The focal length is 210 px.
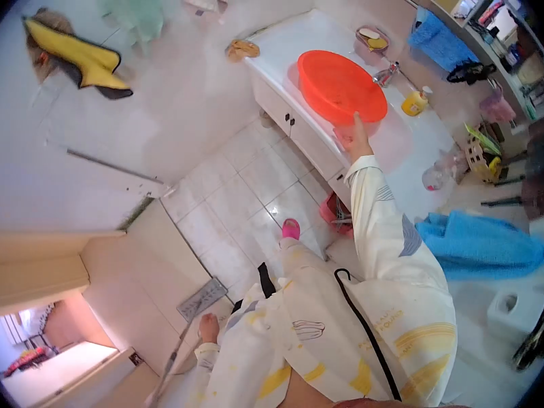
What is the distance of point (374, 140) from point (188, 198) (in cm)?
123.4

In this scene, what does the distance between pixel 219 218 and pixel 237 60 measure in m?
1.011

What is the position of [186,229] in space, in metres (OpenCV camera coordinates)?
(-0.617, 0.188, 1.417)

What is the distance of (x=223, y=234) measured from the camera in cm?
138.6

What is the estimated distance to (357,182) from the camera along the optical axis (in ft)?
1.366

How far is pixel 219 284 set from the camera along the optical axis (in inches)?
50.93

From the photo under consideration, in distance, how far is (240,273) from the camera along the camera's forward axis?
1322 millimetres

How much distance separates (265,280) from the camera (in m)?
0.540

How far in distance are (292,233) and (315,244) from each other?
0.174 metres

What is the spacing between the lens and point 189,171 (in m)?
1.410

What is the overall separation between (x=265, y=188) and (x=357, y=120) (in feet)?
3.159

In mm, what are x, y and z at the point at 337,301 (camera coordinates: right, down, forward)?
(95, 140, 267)

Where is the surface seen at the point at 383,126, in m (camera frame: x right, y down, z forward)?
(0.481, -0.330, 0.758)

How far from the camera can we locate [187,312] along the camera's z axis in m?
1.265

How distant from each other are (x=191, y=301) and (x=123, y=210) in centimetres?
82.8

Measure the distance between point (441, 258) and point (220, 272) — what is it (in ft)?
4.262

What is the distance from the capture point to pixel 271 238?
1361mm

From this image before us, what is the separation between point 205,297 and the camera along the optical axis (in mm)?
1267
